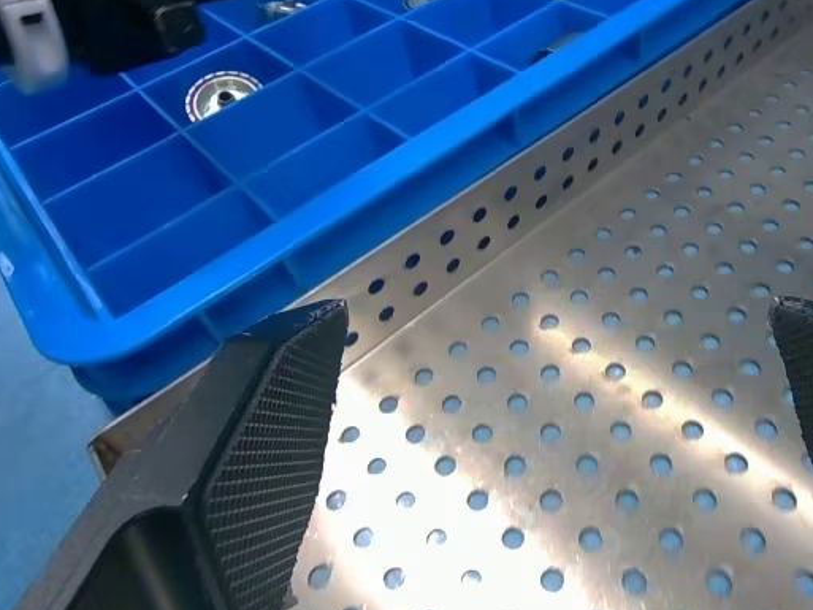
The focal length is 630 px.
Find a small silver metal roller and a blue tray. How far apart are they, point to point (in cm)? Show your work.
Small silver metal roller: at (216, 91), depth ≈ 29.9 cm
Blue tray: at (389, 105), depth ≈ 28.1 cm
Offset across the image ≈ 8.6 cm
Depth offset = 29.9 - 28.1 = 1.8 cm
Distance = √(offset across the image² + depth offset²) = √(8.6² + 1.8²) = 8.8 cm
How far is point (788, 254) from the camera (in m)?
0.248
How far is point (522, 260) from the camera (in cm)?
25.9
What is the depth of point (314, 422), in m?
0.086
